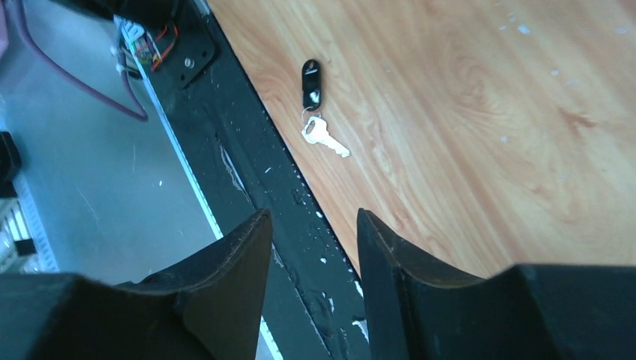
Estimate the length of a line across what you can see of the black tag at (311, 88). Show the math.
Actual span ≈ 4.8 cm
Edges: (310, 59), (313, 110)
Span in pixels = √((313 - 310)² + (110 - 59)²) = 51 px
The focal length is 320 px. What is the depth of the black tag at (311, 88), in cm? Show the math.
Depth = focal length · actual span / span in pixels = 320 · 4.8 / 51 = 30.1 cm
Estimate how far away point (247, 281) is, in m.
0.098
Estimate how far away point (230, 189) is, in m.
0.349
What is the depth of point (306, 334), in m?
0.317
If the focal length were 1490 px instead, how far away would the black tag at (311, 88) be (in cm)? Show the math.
Depth = focal length · actual span / span in pixels = 1490 · 4.8 / 51 = 140.2 cm
